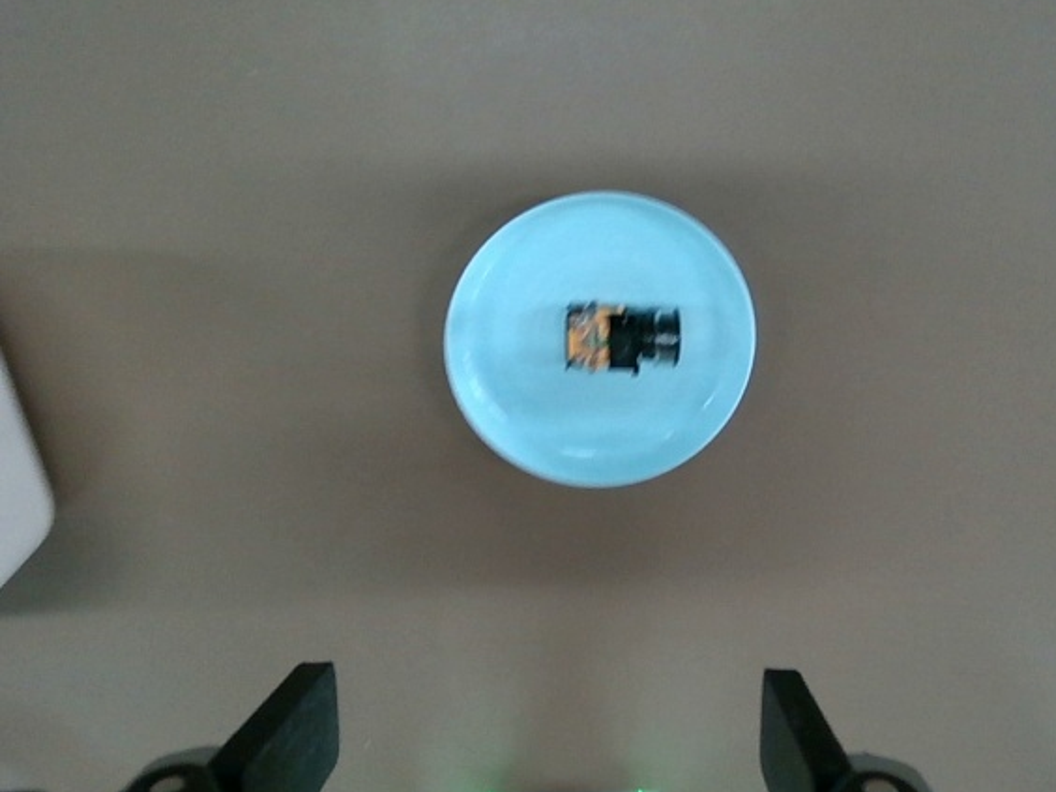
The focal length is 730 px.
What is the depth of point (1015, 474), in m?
0.51
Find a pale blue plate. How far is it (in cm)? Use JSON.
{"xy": [575, 427], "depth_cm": 47.2}
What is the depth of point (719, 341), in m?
0.44
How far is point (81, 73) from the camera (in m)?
0.37
